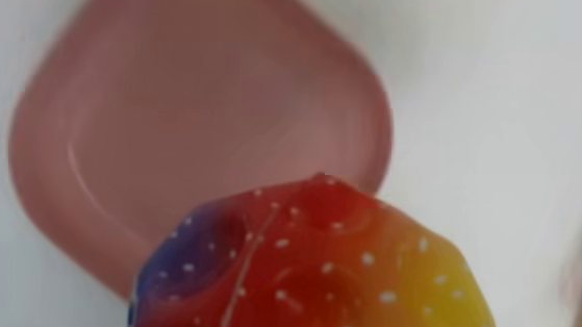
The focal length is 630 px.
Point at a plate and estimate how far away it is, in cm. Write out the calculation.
Location: (168, 132)
Edges: (14, 180), (342, 40)
Size in the image = √((342 - 14)² + (180 - 40)²) = 357 px
True size ≈ 13.9 cm
Depth = focal length × true size / size in the image = 630 × 13.9 / 357 = 24.5 cm
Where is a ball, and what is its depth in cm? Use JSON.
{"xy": [312, 319], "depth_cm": 8.7}
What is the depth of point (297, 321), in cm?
8.7
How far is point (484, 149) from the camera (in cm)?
22.3
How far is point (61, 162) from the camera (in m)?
0.246
